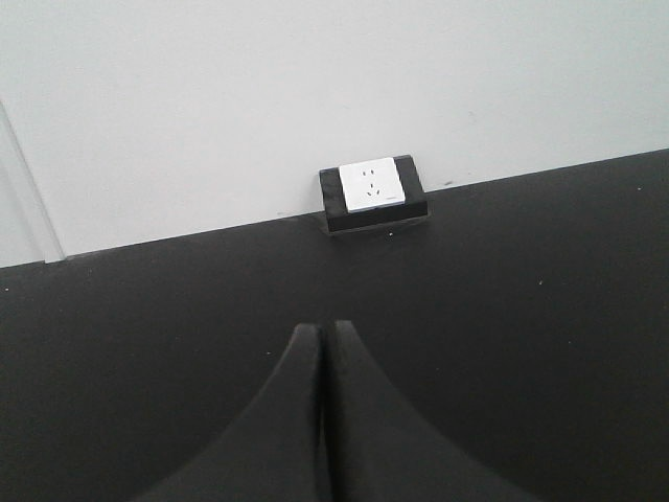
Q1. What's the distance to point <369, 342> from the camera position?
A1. 50.8 centimetres

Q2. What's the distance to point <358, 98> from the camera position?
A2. 76.5 centimetres

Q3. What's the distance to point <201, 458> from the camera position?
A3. 6.6 centimetres

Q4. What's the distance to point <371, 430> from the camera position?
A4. 7.4 centimetres

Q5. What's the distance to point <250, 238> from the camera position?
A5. 77.4 centimetres

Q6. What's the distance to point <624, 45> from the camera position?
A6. 76.1 centimetres

